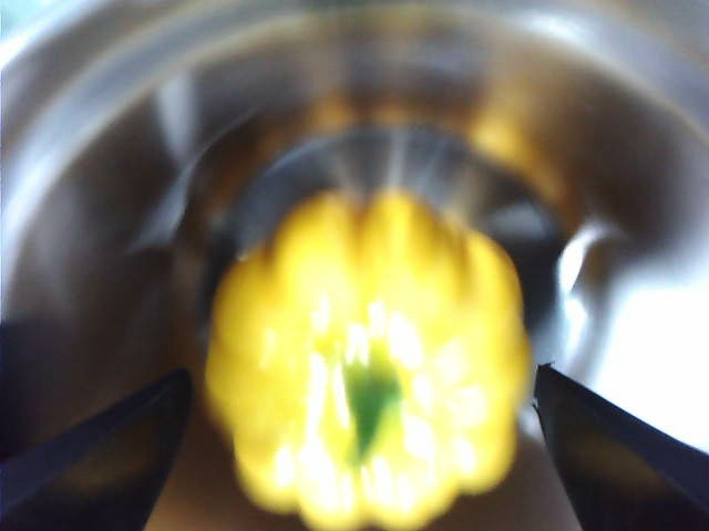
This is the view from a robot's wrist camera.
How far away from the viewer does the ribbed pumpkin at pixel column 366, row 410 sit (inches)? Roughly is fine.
4 inches
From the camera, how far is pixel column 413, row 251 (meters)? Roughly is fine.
0.09 meters
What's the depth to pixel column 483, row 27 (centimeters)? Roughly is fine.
11 centimeters
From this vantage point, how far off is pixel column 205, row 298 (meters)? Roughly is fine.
0.15 meters
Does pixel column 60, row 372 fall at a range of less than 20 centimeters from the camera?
yep
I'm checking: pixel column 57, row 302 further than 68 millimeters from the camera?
yep
